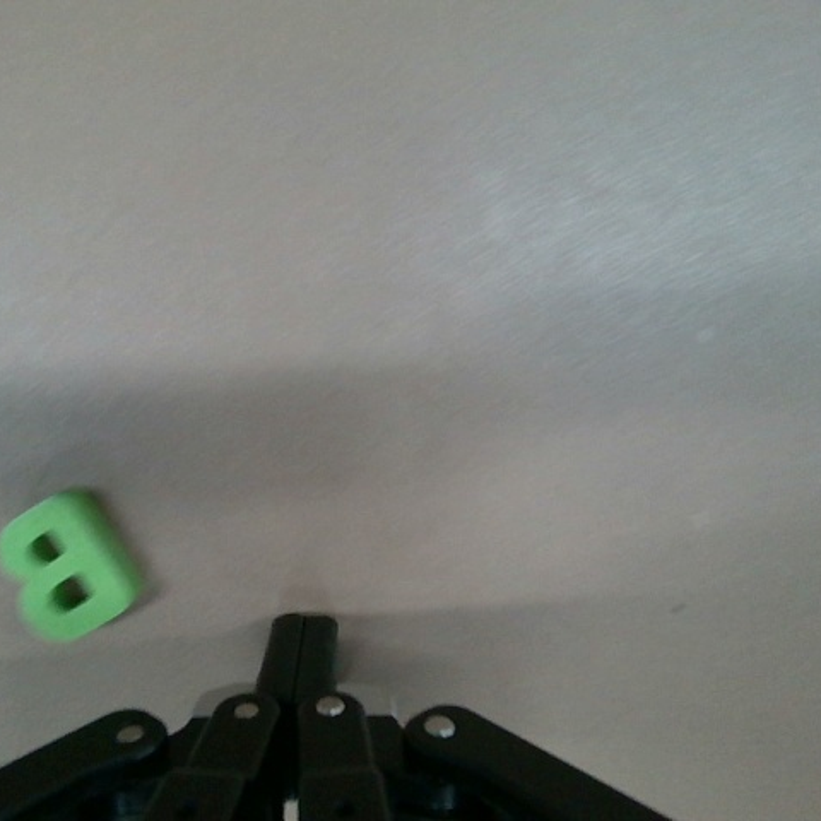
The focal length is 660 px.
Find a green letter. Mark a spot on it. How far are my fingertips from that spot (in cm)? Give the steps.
Where the fingertips would meet: pixel (304, 654), depth ~ 16.4 cm
Green letter: pixel (67, 556), depth ~ 15.0 cm
Ahead = object depth - fingertip depth = 15.0 - 16.4 = -1.4 cm
Right of the fingertips ~ -5.3 cm
Down from the fingertips ~ -2.7 cm
Total distance = sqrt(ahead**2 + right**2 + down**2) = sqrt((-1.4)**2 + (-5.3)**2 + (-2.7)**2) = 6.1 cm
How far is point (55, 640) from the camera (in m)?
0.161
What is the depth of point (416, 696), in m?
0.158
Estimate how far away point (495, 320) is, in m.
0.148
